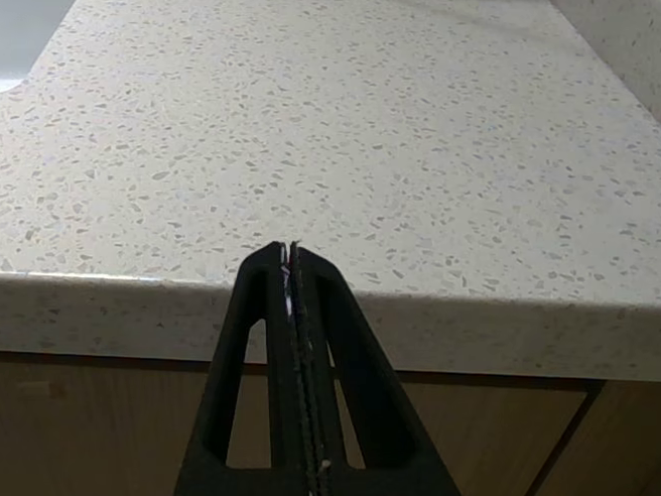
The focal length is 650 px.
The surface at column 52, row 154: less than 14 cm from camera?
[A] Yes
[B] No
B
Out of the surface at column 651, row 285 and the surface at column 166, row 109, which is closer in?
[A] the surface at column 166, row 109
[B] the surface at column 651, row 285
B
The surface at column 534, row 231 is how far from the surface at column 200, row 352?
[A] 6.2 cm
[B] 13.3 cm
B
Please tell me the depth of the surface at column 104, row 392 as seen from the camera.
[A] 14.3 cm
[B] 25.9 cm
B
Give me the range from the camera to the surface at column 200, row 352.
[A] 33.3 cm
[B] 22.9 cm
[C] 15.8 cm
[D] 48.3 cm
B
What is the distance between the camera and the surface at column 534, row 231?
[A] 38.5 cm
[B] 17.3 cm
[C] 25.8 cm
C
